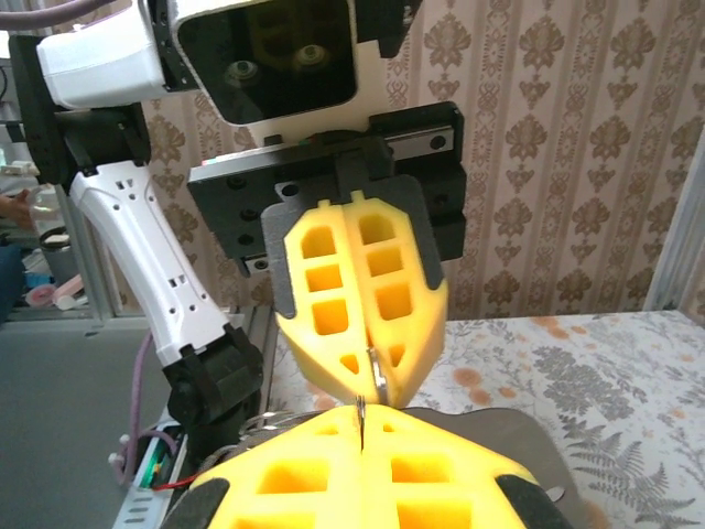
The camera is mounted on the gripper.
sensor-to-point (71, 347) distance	656 mm
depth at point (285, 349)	654 mm
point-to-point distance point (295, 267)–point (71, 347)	685 mm
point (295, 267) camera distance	130 mm
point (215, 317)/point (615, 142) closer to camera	point (215, 317)
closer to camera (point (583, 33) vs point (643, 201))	point (583, 33)
